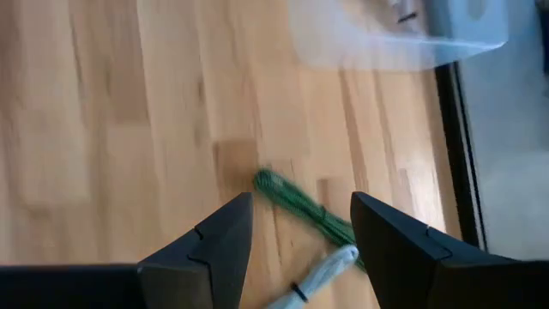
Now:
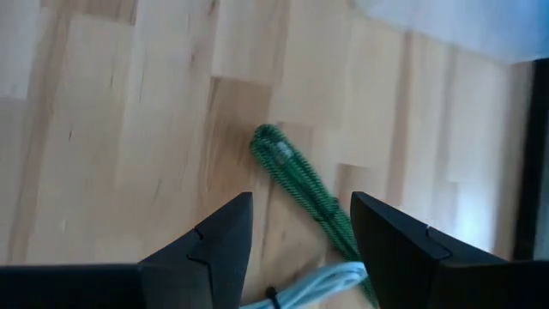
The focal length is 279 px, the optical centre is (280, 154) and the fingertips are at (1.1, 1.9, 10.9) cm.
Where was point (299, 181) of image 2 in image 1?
[293, 201]
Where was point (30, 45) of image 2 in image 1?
[83, 157]
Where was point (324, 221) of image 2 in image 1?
[318, 224]
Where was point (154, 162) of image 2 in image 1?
[188, 215]
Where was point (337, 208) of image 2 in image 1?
[325, 212]
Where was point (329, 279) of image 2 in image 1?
[333, 265]
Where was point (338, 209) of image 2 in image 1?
[326, 213]
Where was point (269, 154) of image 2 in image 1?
[269, 188]
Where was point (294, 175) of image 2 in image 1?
[288, 197]
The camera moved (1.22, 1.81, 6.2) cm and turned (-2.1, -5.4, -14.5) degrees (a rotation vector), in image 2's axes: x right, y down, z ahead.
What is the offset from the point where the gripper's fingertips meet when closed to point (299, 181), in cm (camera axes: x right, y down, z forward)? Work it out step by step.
Match in image 1: (293, 201)
Lens distortion: small
Corrected for the turn = (293, 201) rotated by (2.1, 5.4, 14.5) degrees = (308, 196)
Parallax in y = 196 - 181 = 15 px
Pixels from centre = 196 - 154 = 42 px
Depth = (focal length * move down - pixels from centre * move ahead) / parallax = (279 * 1.81 - 42 * 6.2) / 15 = (504.99 - 260.4) / 15 = 244.59 / 15 = 16.3 cm
Right of the camera = (x - centre x) * depth / focal length = (299 - 280) * 16.3 / 279 = 1.1 cm
Down from the camera = (y - centre y) * depth / focal length = (181 - 154) * 16.3 / 279 = 1.6 cm
From the fingertips = (right, down, depth) - fingertips = (1.1, 1.6, 16.3) - (1.1, 1.9, 10.9) = (0.0, -0.3, 5.4) cm
If I closed now, would that point be between the fingertips? no
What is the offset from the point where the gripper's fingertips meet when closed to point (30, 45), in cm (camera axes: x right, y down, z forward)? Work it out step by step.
Match in image 1: (83, 157)
Lens distortion: small
Corrected for the turn = (83, 157) rotated by (2.1, 5.4, 14.5) degrees = (126, 103)
Parallax in x = 126 - 30 = 96 px
Pixels from centre = 126 - 280 = -154 px
Depth = (focal length * move right - pixels from centre * move ahead) / parallax = (279 * 1.22 - (-154) * 6.2) / 96 = (340.38 - (-954.8)) / 96 = 1295.18 / 96 = 13.5 cm
Right of the camera = (x - centre x) * depth / focal length = (30 - 280) * 13.5 / 279 = -12.1 cm
Down from the camera = (y - centre y) * depth / focal length = (45 - 154) * 13.5 / 279 = -5.3 cm
From the fingertips = (right, down, depth) - fingertips = (-12.1, -5.3, 13.5) - (1.1, 1.9, 10.9) = (-13.2, -7.2, 2.6) cm
If I closed now, would that point be between the fingertips? no
